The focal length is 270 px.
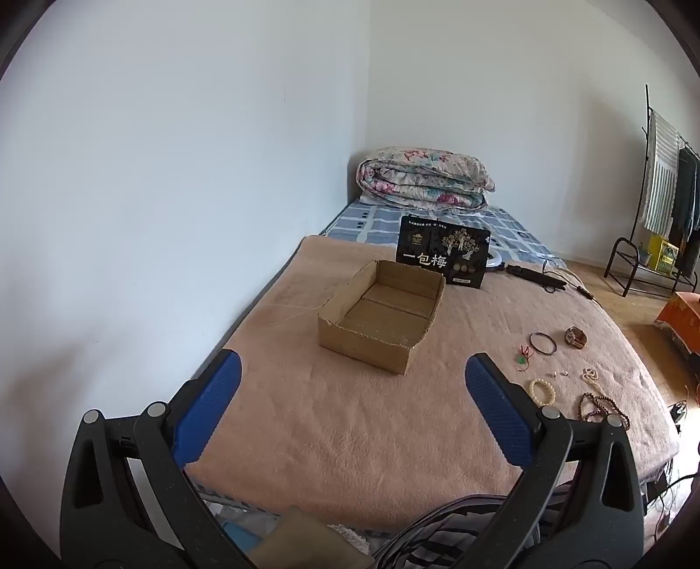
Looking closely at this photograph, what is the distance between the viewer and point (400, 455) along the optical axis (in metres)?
0.281

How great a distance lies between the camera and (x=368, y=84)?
1.494 m

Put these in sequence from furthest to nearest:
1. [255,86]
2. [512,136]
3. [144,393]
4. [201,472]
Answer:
[512,136] > [255,86] > [144,393] > [201,472]

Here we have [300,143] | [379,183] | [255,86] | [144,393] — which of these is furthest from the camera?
[379,183]

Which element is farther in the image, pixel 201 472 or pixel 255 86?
pixel 255 86

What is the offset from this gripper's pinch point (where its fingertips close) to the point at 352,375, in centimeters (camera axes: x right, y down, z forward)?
(0.2, 12.0, 27.0)

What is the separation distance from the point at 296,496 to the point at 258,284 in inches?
18.14

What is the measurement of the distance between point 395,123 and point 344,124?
2.207ft

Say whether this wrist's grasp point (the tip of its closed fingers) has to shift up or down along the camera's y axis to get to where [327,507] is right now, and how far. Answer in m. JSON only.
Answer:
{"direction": "down", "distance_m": 0.221}

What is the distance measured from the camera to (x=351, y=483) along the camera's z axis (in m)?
0.246

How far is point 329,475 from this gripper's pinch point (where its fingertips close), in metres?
0.237

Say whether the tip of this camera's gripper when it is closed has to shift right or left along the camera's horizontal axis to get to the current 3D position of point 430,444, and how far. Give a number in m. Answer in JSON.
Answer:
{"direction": "right", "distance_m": 0.104}

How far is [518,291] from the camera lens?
638 mm

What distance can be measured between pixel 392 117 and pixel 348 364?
1.696 metres

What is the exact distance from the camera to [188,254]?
1.170ft

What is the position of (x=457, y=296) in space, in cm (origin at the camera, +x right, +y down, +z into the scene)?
(25.3, 4.9, 60.7)

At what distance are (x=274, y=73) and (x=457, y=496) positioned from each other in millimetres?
805

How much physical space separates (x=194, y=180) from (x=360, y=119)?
4.609ft

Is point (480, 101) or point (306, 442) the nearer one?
point (306, 442)

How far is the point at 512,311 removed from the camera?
554 millimetres

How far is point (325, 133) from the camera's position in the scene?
87.3cm

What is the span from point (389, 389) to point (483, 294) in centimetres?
38.7

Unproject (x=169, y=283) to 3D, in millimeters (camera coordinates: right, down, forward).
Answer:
(-259, 11, 323)

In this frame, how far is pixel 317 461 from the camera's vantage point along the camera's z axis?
0.271 meters

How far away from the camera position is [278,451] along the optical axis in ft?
0.908

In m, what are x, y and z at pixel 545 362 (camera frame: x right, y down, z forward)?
(0.376, 0.166, 0.404)

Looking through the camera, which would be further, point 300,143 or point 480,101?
point 480,101
